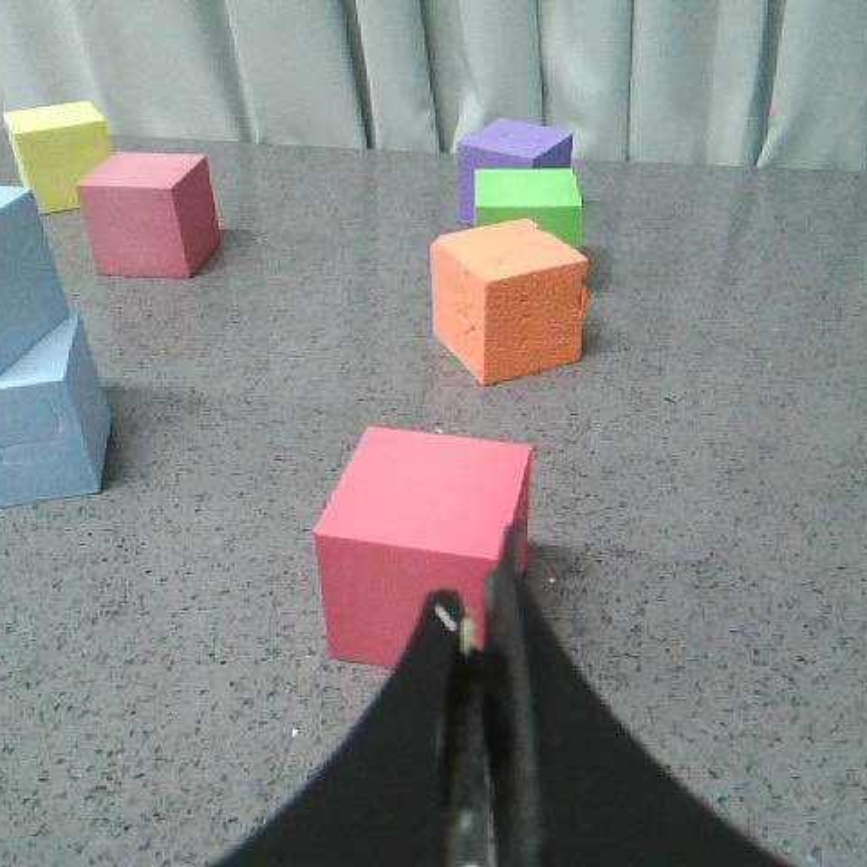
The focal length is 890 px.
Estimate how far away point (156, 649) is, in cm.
32.2
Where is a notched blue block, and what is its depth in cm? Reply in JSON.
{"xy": [22, 438], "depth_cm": 37.1}
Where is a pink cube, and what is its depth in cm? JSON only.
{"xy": [147, 203], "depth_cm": 54.3}
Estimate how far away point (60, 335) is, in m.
0.391
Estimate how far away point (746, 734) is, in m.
0.291
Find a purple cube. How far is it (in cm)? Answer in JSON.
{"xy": [508, 143], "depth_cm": 60.4}
